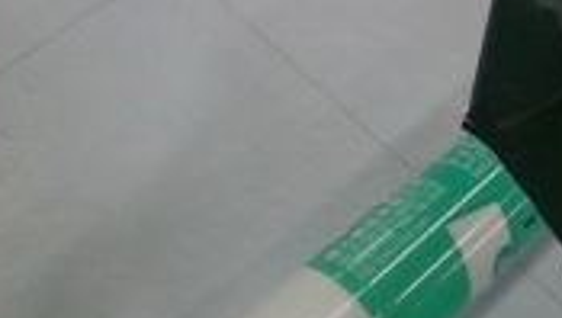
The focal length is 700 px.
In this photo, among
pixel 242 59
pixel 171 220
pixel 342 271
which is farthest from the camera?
pixel 242 59

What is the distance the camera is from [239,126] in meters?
0.17

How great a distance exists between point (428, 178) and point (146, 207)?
0.194 ft

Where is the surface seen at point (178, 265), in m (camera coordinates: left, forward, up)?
(0.022, 0.148, -0.022)

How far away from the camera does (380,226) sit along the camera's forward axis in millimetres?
137

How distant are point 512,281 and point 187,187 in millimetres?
73

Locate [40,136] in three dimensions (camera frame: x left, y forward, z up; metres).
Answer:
(0.055, 0.154, 0.005)

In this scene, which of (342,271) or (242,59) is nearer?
(342,271)

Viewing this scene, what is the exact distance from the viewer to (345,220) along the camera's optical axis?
6.32 inches

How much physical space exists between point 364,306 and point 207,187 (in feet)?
0.15

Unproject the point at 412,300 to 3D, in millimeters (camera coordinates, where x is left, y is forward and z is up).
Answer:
(-23, 133, -25)

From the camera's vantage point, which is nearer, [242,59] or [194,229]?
[194,229]

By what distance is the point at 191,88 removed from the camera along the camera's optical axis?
16.7 centimetres

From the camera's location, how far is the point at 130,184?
0.504 feet

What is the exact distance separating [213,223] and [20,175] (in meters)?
0.04

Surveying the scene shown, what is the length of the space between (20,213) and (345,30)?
93mm

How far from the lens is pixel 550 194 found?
9.7cm

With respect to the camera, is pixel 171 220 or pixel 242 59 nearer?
pixel 171 220

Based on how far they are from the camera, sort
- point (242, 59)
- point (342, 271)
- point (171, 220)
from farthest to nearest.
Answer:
point (242, 59)
point (171, 220)
point (342, 271)

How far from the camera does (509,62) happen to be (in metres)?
0.10

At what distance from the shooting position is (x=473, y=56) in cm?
18.6

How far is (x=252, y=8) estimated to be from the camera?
180mm

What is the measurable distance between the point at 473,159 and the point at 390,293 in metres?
0.04
